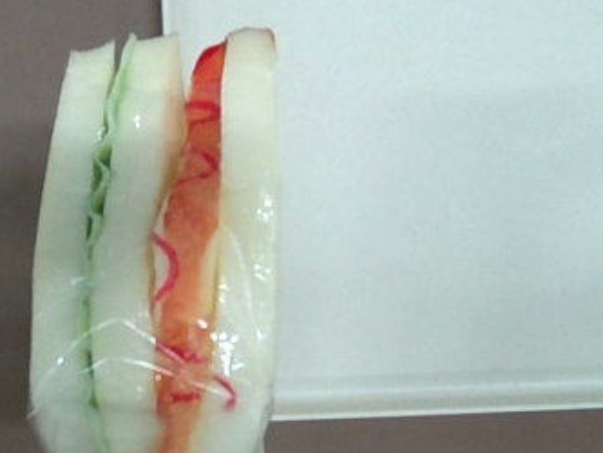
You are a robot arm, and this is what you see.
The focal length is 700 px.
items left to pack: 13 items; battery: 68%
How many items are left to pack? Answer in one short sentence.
There are 13 items left to pack.
please estimate depth for the sandwich located at 158,263
A rough figure will do. Tell me briefly.
Roughly 5 inches from the viewpoint.
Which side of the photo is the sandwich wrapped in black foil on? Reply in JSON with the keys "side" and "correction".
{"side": "left", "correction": "The sandwich is wrapped in clear plastic, not black foil."}
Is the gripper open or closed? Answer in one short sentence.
No part of the gripper is in view, so I can't tell.
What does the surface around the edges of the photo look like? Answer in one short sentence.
It is a plain, dull brownish-grey surface.
